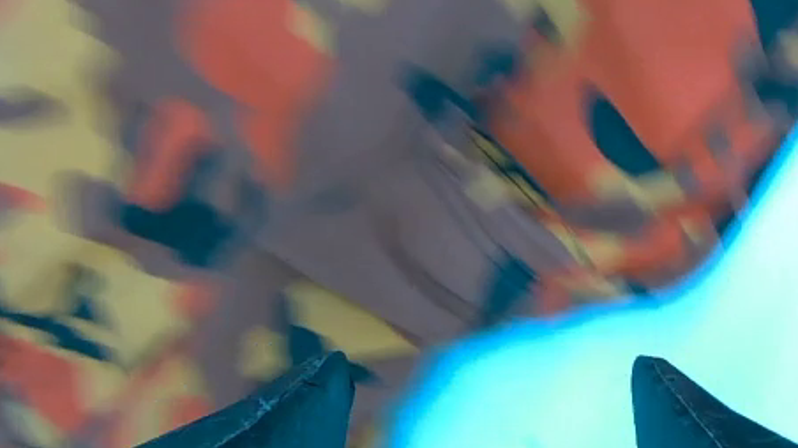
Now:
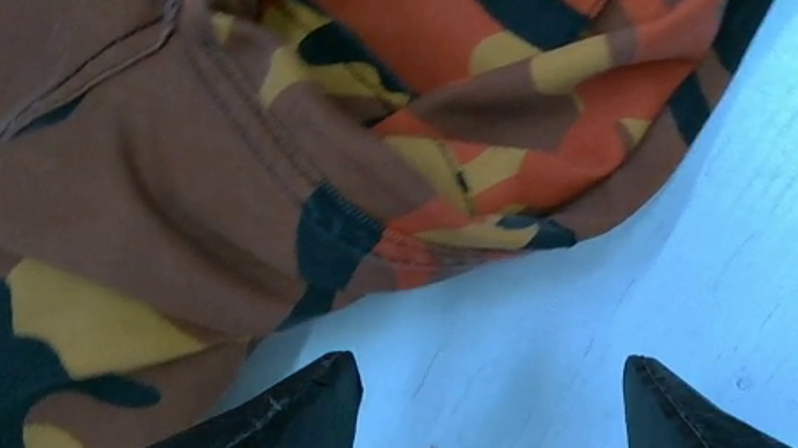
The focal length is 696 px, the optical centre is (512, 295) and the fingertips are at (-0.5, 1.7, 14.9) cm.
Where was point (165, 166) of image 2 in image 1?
[400, 230]
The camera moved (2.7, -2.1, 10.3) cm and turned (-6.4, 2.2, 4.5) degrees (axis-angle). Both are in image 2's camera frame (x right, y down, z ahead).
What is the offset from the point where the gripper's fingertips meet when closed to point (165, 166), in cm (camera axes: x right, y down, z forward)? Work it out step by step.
In image 1: (400, 230)
Lens distortion: small
Without the rotation = (400, 230) rotated by (6.4, -2.2, -4.5) degrees = (362, 160)
Shift in x = 362 − 165 = 197 px
Pixels from centre = 362 − 512 = -150 px
Depth = (focal length × move right − pixels from centre × move ahead) / shift = (696 × 2.7 − (-150) × 10.3) / 197 = (1879.2 − (-1545)) / 197 = 3424.2 / 197 = 17.4 cm
Right of the camera = (x − centre x) × depth / focal length = (165 − 512) × 17.4 / 696 = -8.7 cm
Down from the camera = (y − centre y) × depth / focal length = (166 − 295) × 17.4 / 696 = -3.2 cm
From the fingertips = (right, down, depth) − fingertips = (-8.7, -3.2, 17.4) − (-0.5, 1.7, 14.9) = (-8.2, -4.9, 2.5) cm
Is that point where the fingertips would close? no
